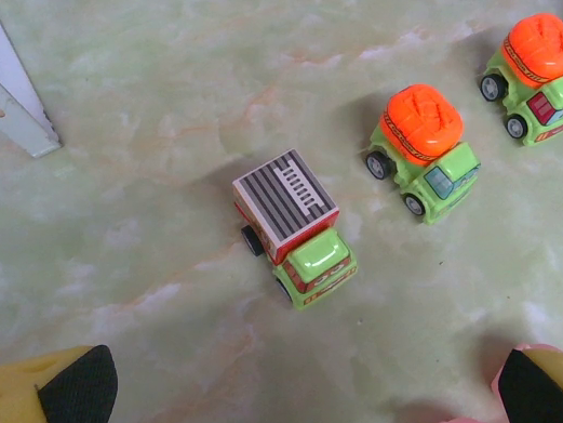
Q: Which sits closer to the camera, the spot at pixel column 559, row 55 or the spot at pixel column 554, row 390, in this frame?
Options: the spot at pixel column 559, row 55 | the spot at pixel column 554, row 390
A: the spot at pixel column 554, row 390
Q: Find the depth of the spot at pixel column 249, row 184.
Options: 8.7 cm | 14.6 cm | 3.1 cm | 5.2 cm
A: 14.6 cm
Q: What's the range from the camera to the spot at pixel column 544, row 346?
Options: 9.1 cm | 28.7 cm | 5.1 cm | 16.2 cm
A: 16.2 cm
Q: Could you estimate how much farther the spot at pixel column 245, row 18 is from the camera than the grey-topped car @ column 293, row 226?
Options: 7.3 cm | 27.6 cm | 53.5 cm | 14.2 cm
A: 7.3 cm
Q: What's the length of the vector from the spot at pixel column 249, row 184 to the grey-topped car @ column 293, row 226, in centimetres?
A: 2.1 cm.
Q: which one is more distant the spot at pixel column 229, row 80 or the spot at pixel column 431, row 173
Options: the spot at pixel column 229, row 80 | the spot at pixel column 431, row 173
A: the spot at pixel column 229, row 80
